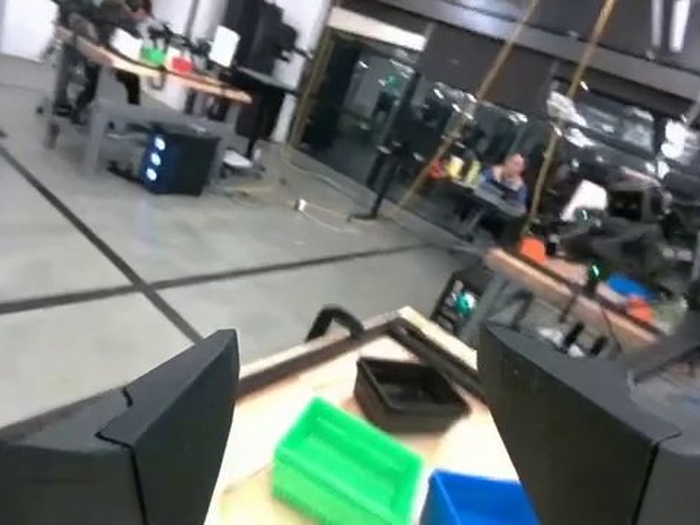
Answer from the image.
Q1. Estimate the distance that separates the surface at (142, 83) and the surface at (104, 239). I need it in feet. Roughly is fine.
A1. around 5 feet

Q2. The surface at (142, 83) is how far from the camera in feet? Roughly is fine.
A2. around 12 feet

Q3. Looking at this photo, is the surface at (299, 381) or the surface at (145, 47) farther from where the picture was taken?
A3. the surface at (145, 47)

